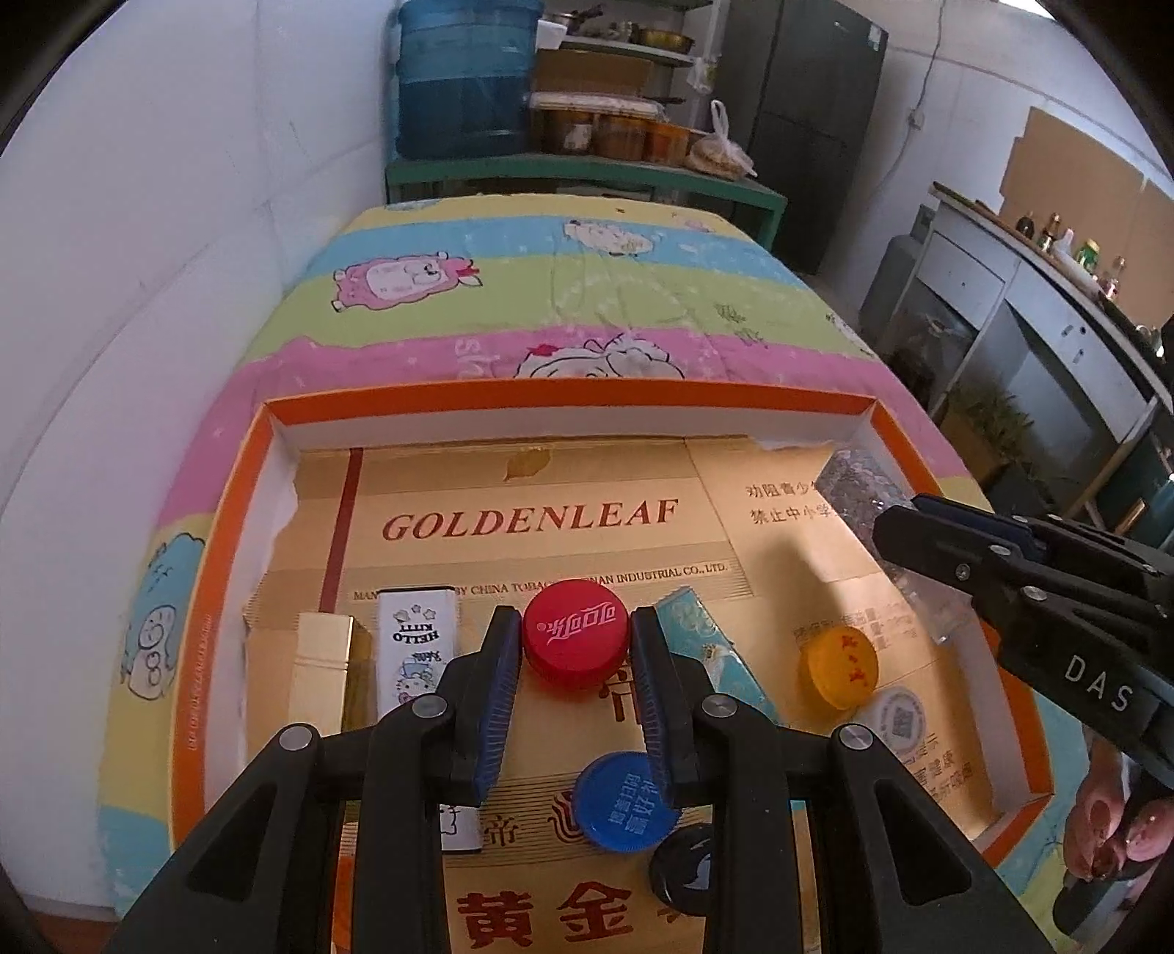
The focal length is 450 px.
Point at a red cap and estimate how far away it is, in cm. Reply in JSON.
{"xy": [577, 624], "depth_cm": 11.8}
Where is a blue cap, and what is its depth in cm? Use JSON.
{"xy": [617, 806], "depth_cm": 9.8}
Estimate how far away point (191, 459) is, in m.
0.173
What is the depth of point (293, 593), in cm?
13.6
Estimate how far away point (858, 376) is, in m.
0.286
